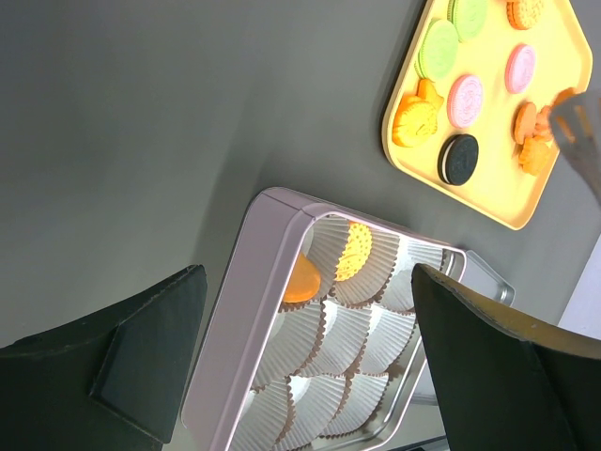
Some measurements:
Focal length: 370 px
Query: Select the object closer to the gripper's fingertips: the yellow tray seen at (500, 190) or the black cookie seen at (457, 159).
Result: the black cookie
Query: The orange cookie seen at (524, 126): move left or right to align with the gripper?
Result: left
